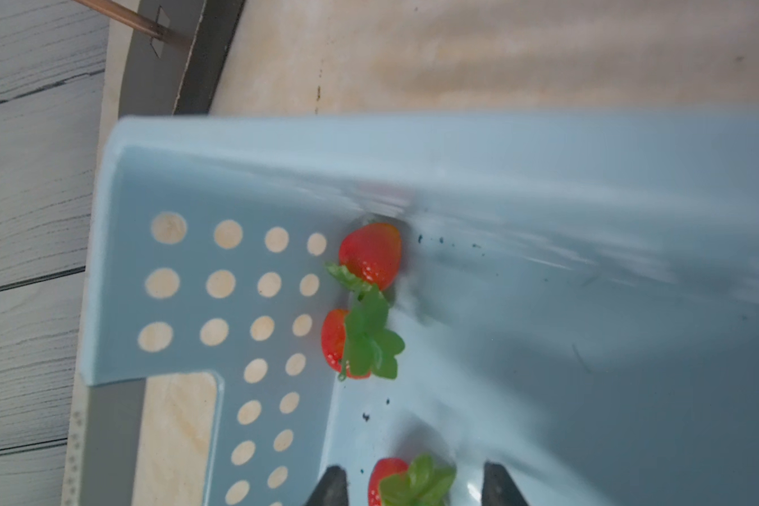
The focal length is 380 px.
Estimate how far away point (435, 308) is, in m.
0.128
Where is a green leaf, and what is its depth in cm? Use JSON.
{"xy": [339, 270], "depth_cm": 13.1}
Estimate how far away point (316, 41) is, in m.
0.177
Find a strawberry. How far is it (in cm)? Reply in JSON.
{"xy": [369, 254], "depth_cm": 12.7}
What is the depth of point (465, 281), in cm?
12.1
